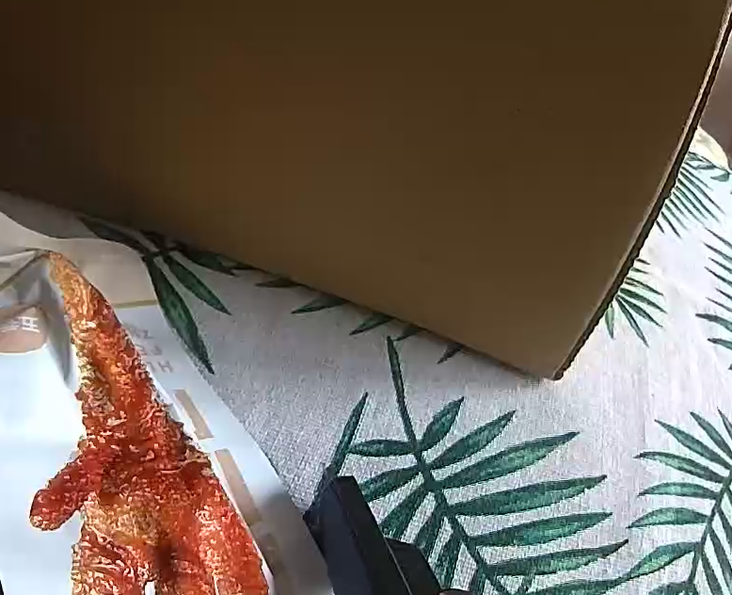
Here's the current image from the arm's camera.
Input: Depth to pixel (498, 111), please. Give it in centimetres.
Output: 12.3 cm
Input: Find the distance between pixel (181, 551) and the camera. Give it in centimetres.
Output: 8.9 cm
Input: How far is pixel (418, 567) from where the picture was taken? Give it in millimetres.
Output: 89 mm
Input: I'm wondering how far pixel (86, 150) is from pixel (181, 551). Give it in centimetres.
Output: 13.1 cm
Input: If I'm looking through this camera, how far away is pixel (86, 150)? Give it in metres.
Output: 0.164 m
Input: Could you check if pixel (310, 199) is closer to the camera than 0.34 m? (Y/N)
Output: Y
